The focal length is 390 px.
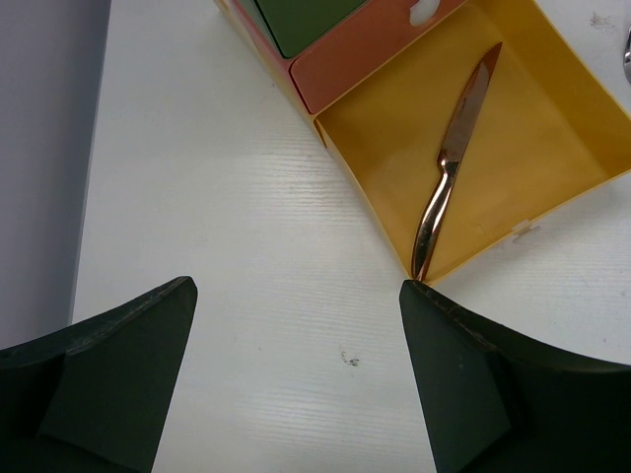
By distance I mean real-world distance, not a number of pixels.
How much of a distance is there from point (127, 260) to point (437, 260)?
0.297 metres

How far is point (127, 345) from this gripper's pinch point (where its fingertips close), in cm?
6.7

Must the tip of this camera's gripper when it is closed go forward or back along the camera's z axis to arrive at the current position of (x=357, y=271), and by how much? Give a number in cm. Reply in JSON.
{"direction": "forward", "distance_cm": 19.0}

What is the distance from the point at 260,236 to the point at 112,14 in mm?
314

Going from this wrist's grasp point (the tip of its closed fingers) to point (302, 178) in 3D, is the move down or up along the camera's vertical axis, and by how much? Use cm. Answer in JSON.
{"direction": "up", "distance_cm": 7.7}

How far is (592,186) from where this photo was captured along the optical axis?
1.009ft

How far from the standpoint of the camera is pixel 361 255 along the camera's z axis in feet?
1.115

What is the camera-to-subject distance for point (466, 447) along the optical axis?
88mm

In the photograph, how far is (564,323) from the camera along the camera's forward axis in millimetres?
302

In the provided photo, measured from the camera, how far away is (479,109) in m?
0.330

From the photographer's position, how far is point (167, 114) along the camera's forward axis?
397mm

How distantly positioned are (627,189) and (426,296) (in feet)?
0.950

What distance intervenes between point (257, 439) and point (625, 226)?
1.153ft

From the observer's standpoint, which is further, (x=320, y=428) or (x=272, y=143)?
(x=272, y=143)

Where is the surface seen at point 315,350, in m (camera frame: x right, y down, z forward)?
(0.004, 0.094, 0.337)

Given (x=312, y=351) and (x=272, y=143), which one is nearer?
(x=312, y=351)

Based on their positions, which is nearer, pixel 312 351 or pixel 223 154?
pixel 312 351

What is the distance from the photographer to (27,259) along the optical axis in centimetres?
38.4

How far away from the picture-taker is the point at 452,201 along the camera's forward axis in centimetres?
32.8

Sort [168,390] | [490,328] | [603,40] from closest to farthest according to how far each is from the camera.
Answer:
1. [490,328]
2. [168,390]
3. [603,40]

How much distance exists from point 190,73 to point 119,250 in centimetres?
19.7

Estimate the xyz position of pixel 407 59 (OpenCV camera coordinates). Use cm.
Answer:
(8.8, -16.7, 34.9)

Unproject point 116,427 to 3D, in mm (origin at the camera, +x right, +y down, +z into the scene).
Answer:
(-47, 45, 92)

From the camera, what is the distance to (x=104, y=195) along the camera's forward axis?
40.0cm

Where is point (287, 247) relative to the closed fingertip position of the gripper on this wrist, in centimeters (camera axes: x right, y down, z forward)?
(-1.6, -1.2, 20.5)

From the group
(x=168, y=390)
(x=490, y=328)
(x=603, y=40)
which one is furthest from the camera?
(x=603, y=40)

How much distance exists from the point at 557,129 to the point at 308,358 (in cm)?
28.7
